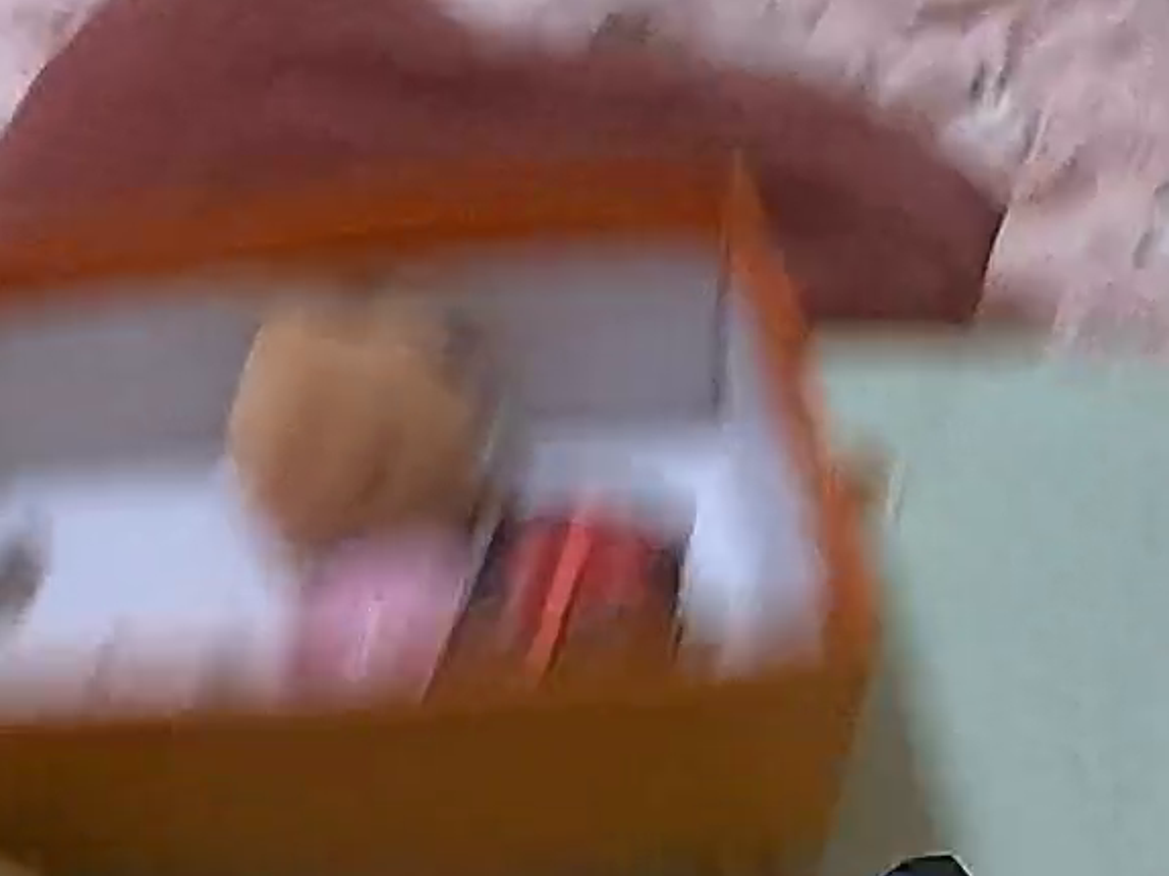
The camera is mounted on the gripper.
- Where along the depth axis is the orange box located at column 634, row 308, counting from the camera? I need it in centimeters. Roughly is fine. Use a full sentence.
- Looking through the camera, the orange box located at column 634, row 308 is about 27 centimeters away.
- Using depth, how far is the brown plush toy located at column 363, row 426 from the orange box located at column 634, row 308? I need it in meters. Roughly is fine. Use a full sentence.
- The Euclidean distance from the brown plush toy located at column 363, row 426 to the orange box located at column 634, row 308 measures 0.06 meters.
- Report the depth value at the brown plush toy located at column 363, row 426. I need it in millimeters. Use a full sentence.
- From the viewpoint of this photo, the brown plush toy located at column 363, row 426 is 259 millimeters away.
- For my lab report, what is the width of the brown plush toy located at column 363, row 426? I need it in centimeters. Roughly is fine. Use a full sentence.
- The brown plush toy located at column 363, row 426 is approximately 6 centimeters in width.
